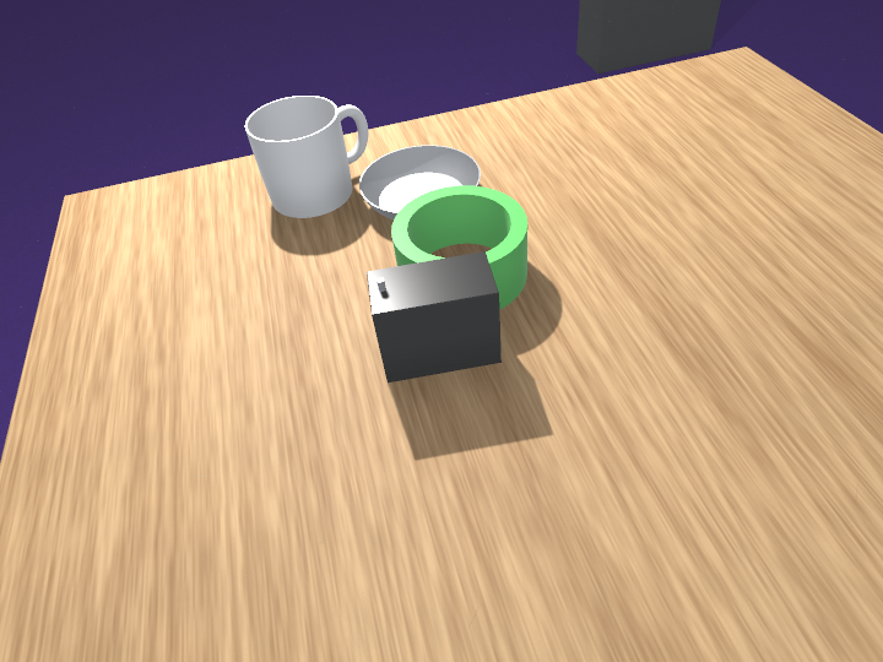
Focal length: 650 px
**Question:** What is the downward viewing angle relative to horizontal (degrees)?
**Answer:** 46

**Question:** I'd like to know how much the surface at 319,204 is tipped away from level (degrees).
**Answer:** 87

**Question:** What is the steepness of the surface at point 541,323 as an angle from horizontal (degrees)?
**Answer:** 0

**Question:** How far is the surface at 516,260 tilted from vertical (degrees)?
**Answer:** 0

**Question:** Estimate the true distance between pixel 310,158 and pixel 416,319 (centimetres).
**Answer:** 21.5

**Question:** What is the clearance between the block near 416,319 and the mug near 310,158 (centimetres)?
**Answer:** 16.8

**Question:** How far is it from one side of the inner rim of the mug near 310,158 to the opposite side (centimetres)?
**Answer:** 7.5

